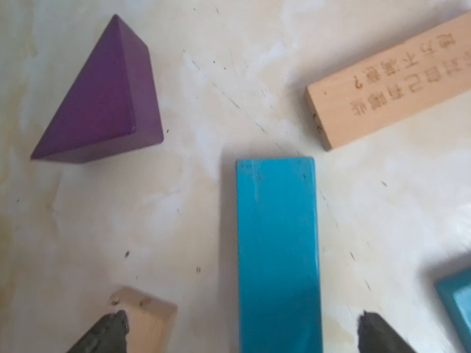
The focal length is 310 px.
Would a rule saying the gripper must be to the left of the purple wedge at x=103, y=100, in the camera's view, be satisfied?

No

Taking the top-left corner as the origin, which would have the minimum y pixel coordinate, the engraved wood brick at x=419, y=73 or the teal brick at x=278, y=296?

The engraved wood brick

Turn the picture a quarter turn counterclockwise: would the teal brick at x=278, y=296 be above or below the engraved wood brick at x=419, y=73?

Below

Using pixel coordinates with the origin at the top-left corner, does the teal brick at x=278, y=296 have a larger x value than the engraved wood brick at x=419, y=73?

No

